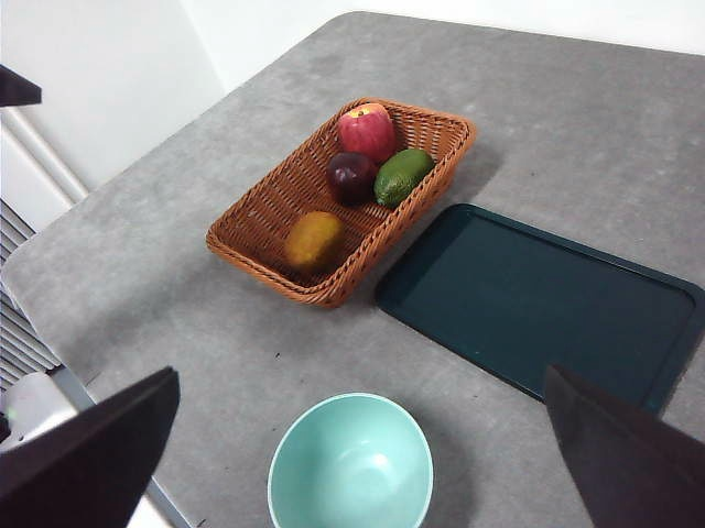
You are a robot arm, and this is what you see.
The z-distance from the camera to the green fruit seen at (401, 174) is 53.6cm.
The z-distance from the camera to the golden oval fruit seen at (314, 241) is 51.0cm.
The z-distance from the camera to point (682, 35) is 63.7cm.
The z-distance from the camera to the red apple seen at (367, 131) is 58.2cm.
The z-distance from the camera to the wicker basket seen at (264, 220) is 58.8cm.
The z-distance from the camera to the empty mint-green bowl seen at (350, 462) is 40.6cm.
